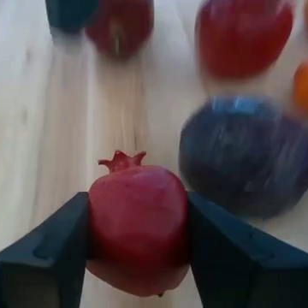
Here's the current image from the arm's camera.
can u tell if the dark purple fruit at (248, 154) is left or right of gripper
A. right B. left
A
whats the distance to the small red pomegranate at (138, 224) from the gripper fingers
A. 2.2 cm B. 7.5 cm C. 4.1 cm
A
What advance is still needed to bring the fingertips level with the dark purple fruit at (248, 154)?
1.7 cm
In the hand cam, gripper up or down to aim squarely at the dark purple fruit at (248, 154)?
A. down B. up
B
